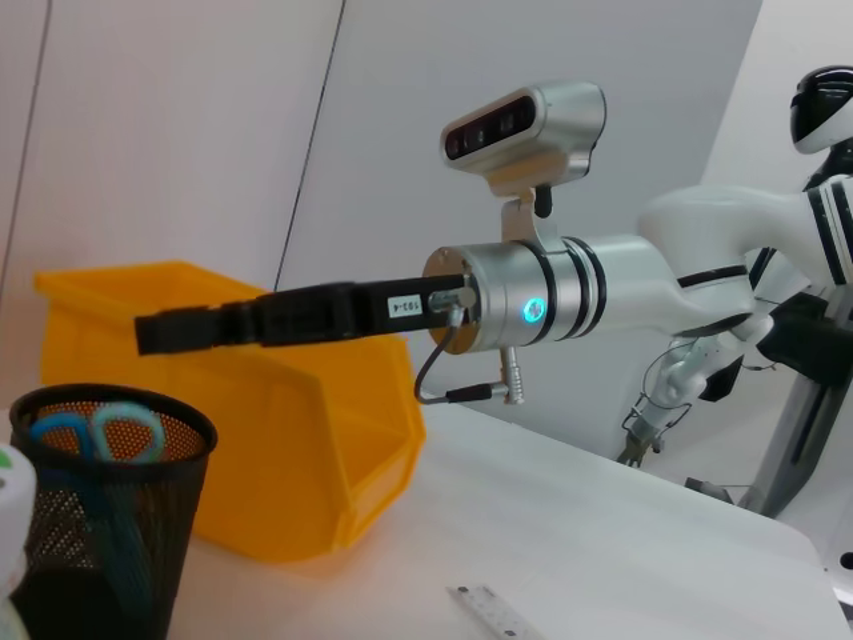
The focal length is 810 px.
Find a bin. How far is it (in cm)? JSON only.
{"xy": [281, 442], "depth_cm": 43.8}
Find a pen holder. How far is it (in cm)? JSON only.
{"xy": [93, 547], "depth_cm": 32.8}
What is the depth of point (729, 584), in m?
0.622
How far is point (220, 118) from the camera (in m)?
0.696
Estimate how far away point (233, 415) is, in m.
0.444
